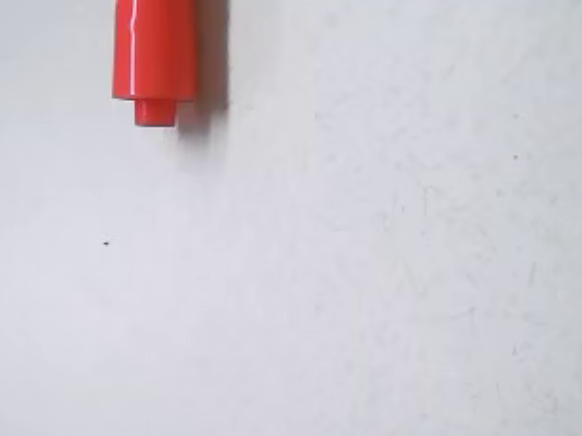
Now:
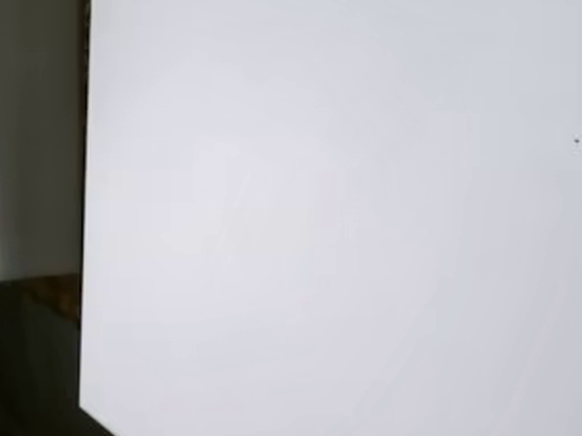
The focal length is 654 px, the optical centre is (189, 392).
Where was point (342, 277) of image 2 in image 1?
out of view
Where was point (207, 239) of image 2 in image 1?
out of view
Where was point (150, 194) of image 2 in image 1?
out of view
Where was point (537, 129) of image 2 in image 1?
[68, 233]
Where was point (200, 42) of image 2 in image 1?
out of view
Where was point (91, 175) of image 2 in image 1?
out of view
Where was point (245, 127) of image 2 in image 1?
out of view
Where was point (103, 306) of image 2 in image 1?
out of view
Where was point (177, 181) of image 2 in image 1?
out of view
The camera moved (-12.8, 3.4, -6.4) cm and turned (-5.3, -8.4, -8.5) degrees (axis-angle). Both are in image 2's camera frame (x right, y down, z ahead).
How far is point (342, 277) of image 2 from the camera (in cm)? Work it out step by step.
Same point in image 1: out of view, so can't triangulate
Depth by eye ≈ 33.0 cm
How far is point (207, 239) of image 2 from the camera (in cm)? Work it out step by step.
Same point in image 1: out of view, so can't triangulate
Depth by eye ≈ 40.5 cm
